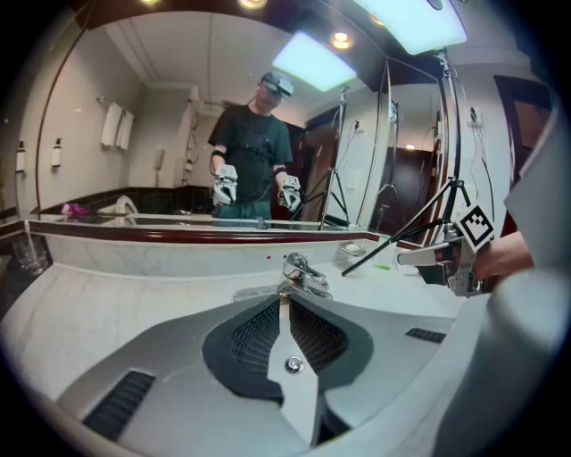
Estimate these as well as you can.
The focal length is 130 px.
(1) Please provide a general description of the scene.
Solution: The photo shows a bathroom with a pale countertop, a metal faucet and a wide mirror. The mirror reflects someone in a dark shirt wearing a headset and holding devices in both hands. A black tripod stands to the right, and part of a gripper fills the foreground.
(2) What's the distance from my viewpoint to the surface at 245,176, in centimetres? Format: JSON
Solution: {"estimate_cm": 79.0}
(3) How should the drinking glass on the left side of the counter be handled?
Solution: It should be grasped gently and kept upright, as glass can break if squeezed or knocked over.
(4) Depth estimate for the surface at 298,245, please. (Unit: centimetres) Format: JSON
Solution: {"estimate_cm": 40.8}
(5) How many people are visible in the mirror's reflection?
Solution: One person
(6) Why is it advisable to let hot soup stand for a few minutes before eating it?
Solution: Letting it cool slightly helps to prevent burns to the mouth and tongue.
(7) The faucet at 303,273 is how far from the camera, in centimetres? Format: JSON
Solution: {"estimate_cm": 27.7}
